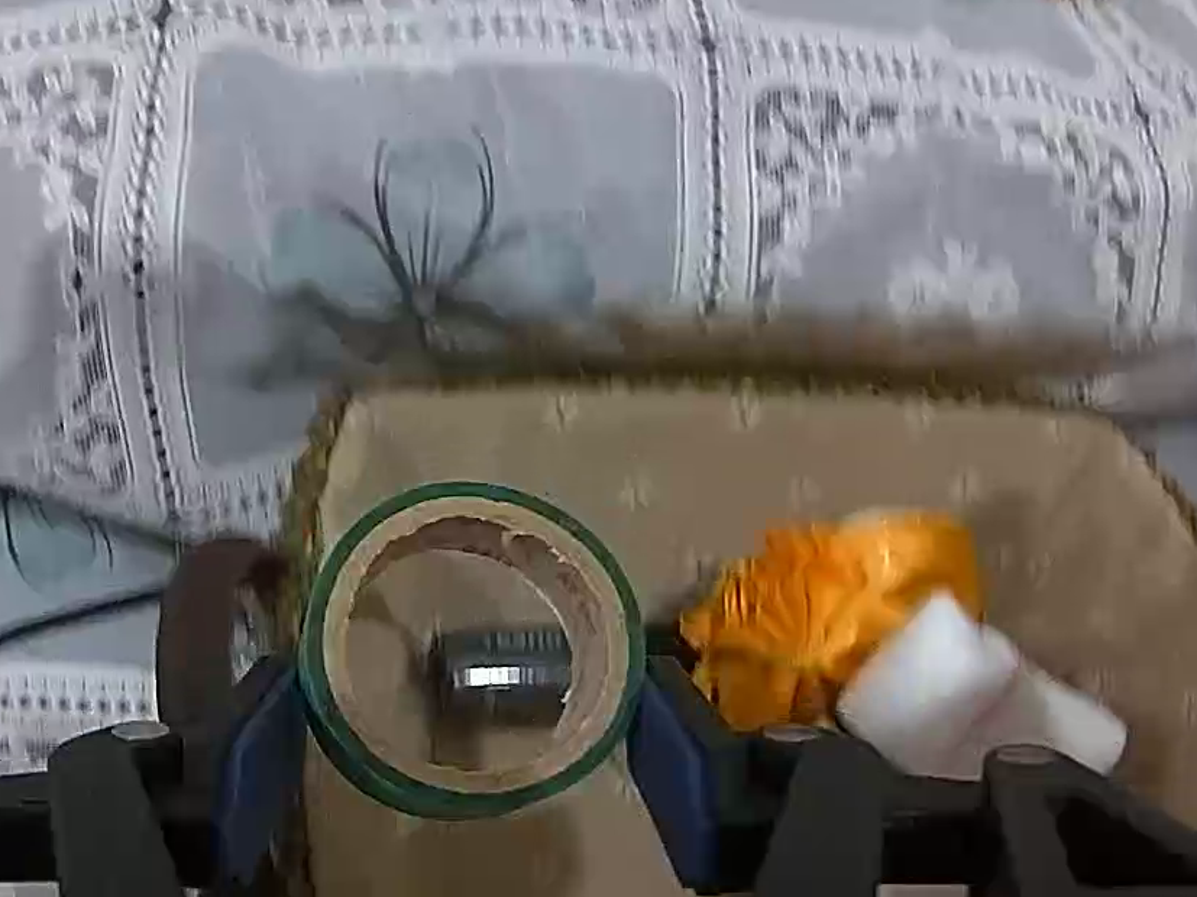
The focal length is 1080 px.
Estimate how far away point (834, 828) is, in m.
0.083
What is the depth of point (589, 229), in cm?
22.2
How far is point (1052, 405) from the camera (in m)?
0.268
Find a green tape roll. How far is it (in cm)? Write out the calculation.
Position in the image: (452, 515)
Opposite edges: (298, 651), (643, 651)
Size in pixels = 643 - 298 = 345 px
Actual size ≈ 4.5 cm
Distance = focal length · actual size / size in pixels = 1080 · 4.5 / 345 = 14.1 cm
